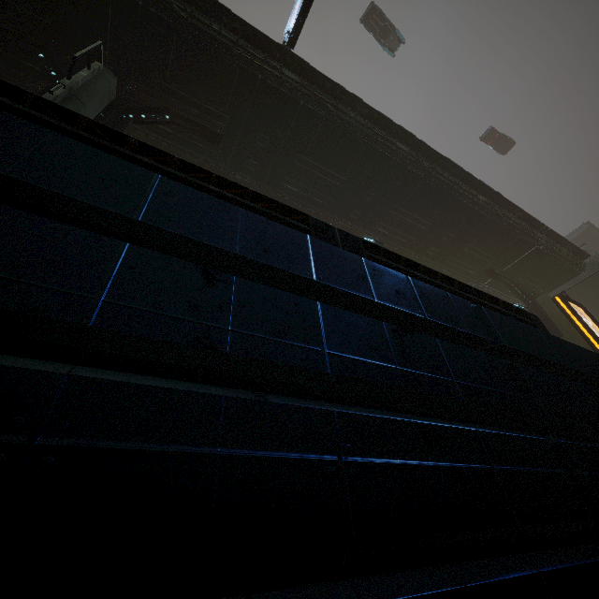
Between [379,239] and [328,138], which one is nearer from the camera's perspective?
[328,138]

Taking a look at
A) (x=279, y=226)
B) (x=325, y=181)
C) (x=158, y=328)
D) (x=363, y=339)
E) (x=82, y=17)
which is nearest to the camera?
(x=158, y=328)

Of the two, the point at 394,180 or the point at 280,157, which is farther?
the point at 394,180

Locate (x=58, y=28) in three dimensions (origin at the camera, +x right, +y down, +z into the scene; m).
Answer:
(-8.05, -9.05, 10.00)

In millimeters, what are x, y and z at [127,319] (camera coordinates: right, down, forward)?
(-967, 113, 1687)

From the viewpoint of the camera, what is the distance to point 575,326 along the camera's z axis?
46.2 ft

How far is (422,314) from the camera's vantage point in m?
3.41

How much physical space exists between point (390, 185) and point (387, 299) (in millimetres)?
13849

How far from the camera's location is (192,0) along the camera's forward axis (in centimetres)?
1028

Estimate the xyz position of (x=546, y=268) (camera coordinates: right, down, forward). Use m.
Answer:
(17.20, -2.19, 20.89)

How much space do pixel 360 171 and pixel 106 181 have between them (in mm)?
14129

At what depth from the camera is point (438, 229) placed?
57.8 feet

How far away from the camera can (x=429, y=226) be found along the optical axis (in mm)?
17406

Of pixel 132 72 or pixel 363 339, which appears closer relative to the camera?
pixel 363 339

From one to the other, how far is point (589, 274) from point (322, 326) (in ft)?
91.4

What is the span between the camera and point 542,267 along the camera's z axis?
20781 mm

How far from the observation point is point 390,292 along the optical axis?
336 centimetres

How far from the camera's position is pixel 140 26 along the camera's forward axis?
1012 centimetres

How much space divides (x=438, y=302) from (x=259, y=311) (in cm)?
260

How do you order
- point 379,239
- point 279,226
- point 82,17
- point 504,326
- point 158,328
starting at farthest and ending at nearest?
point 379,239 → point 82,17 → point 504,326 → point 279,226 → point 158,328

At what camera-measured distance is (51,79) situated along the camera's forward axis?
360 inches

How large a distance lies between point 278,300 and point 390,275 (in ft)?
5.88

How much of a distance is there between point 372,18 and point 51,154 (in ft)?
110
